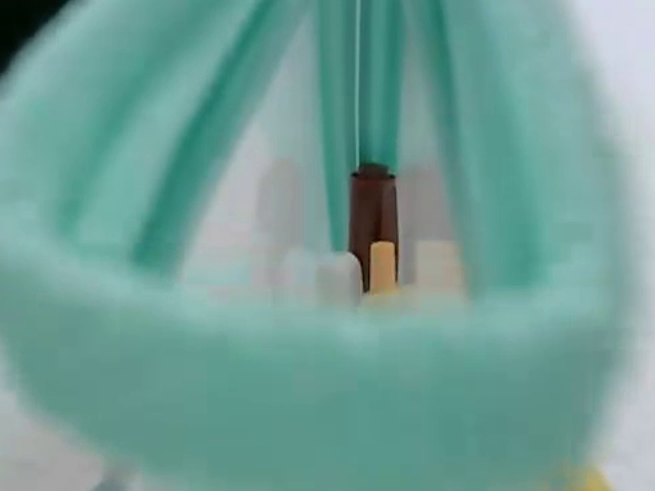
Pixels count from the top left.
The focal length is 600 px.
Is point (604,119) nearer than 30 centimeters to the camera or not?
No.
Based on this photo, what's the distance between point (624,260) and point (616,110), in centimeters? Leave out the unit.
15.2
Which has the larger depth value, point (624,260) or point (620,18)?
point (620,18)
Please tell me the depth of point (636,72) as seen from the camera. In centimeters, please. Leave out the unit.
40.9
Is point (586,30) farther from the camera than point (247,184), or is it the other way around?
point (586,30)
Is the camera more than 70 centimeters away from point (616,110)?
No.
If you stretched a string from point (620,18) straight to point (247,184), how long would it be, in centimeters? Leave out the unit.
32.9
